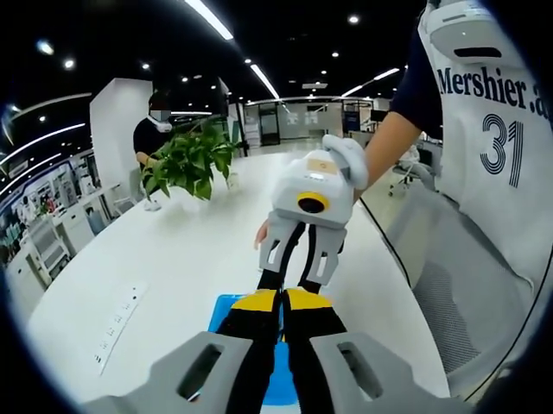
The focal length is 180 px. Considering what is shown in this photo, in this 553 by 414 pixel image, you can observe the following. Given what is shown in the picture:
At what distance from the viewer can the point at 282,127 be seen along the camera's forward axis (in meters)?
5.331

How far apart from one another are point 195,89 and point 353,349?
4.976 m

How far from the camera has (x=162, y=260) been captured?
0.411 metres

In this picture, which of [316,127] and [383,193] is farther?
[316,127]

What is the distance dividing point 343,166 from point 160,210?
0.863 m

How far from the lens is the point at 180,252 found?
1.465 feet

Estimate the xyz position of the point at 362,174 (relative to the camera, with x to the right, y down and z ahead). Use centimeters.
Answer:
(8.0, -3.2, 15.6)

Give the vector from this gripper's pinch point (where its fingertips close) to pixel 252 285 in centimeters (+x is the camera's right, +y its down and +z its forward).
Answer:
(-5.2, 9.5, 21.9)

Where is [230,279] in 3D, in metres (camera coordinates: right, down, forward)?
(-0.099, 0.150, 0.352)

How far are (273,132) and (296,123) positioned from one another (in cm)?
79.2

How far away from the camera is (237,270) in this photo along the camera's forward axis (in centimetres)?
37.9

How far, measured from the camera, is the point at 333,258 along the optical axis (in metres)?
0.174

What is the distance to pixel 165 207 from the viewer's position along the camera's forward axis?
2.534 feet

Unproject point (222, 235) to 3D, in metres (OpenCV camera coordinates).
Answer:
(-0.162, 0.078, 0.515)

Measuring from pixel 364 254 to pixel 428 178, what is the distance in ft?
6.679

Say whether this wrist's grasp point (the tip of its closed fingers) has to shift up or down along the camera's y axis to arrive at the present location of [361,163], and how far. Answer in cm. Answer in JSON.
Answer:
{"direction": "up", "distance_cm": 10.2}

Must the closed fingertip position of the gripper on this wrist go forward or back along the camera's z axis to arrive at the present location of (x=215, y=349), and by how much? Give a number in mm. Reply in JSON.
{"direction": "back", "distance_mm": 65}

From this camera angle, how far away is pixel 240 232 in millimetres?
520

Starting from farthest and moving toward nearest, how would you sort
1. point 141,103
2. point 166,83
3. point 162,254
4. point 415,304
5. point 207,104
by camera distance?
point 207,104 > point 166,83 > point 141,103 > point 162,254 > point 415,304

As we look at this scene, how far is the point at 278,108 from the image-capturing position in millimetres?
5092

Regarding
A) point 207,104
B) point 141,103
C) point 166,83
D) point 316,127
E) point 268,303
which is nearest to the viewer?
point 268,303

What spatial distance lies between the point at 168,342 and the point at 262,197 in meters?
0.617

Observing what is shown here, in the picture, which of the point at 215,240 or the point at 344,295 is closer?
the point at 344,295

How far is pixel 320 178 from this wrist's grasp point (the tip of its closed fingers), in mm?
96

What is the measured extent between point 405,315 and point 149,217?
3.104 feet

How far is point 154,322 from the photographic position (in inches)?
9.36
